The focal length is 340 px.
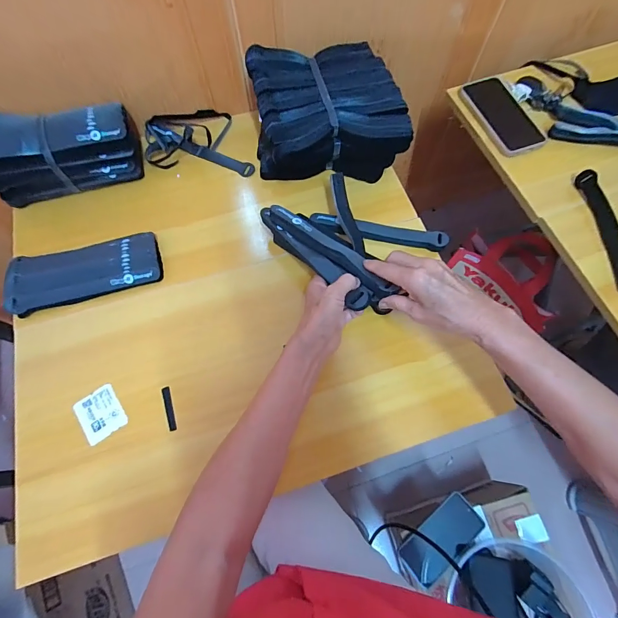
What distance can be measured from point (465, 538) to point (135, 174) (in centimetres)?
87.1

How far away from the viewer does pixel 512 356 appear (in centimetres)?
30.9

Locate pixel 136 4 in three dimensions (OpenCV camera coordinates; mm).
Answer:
(-219, -386, 431)

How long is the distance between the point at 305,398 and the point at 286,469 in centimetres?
11.7

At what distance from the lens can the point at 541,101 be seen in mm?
588

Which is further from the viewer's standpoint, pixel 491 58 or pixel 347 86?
pixel 491 58

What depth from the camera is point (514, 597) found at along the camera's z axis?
1.840 ft

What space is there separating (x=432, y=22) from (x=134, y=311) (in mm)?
670

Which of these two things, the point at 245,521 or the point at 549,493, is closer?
the point at 245,521

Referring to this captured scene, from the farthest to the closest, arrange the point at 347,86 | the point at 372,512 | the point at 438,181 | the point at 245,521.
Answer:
the point at 438,181 > the point at 372,512 > the point at 347,86 > the point at 245,521

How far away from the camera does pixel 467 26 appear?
23.54 inches

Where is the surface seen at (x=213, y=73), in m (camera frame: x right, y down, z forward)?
(-0.149, -0.369, 0.533)

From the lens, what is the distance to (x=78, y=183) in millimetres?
521

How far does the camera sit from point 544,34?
65.2 centimetres

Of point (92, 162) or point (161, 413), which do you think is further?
point (92, 162)

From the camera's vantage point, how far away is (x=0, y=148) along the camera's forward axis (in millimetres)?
453

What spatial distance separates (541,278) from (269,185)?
56.4 cm

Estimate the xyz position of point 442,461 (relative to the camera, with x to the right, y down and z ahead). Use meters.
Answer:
(0.331, 0.378, 0.844)

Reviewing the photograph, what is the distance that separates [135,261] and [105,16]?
0.309 meters

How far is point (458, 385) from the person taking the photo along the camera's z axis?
1.440 feet

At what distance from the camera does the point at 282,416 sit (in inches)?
12.79

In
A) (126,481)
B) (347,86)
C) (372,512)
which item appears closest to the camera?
(126,481)

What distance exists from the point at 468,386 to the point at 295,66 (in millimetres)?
499
